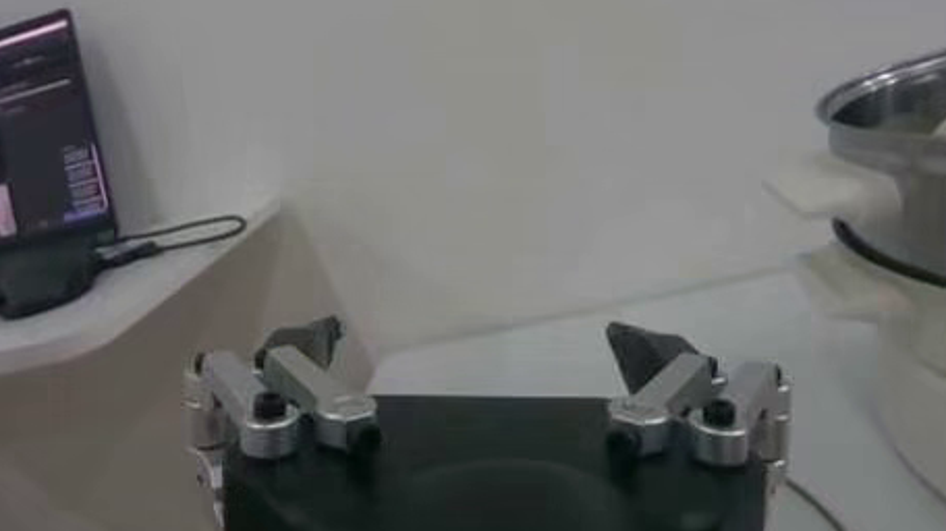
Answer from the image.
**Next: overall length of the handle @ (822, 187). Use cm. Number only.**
7.0

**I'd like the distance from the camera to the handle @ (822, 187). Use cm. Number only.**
36.0

